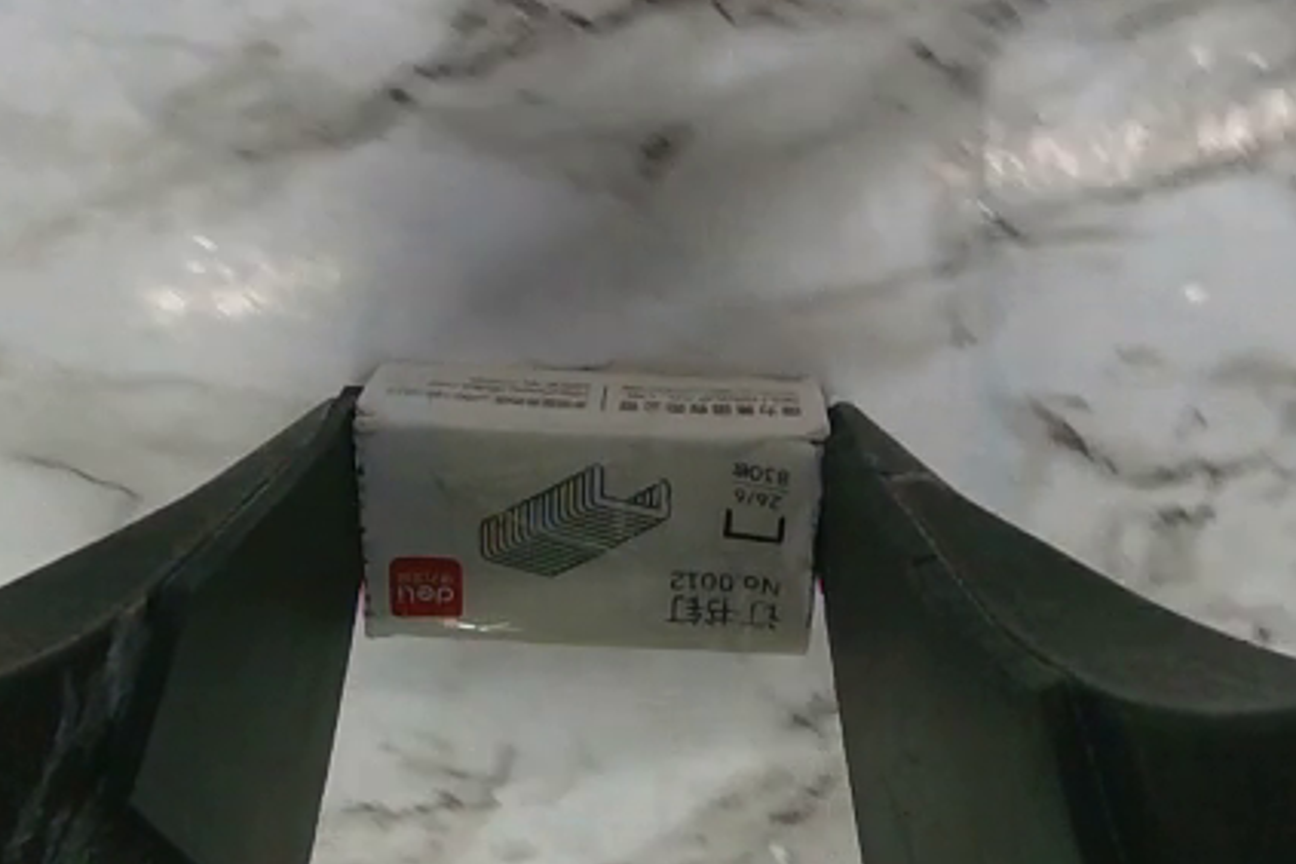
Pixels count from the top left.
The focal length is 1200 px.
The staple box is roughly 3.2 centimetres across.
Tip to tip, the staple box measures about 5.2 centimetres.
The z-distance from the camera to the staple box is 13.7 centimetres.
